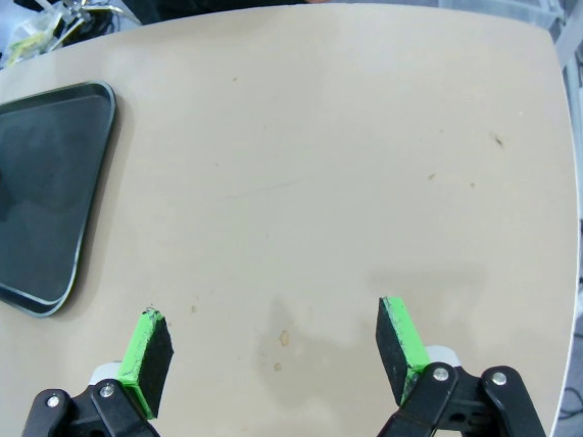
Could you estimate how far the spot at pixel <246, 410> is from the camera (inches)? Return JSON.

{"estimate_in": 10.0}

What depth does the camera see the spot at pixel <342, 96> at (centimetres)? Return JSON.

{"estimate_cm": 29.5}

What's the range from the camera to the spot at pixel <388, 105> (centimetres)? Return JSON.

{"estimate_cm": 28.4}

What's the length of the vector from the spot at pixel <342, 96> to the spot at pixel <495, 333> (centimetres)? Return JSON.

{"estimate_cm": 22.0}

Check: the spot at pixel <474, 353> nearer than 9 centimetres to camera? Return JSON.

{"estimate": false}

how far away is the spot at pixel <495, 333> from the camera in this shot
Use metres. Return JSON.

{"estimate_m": 0.228}

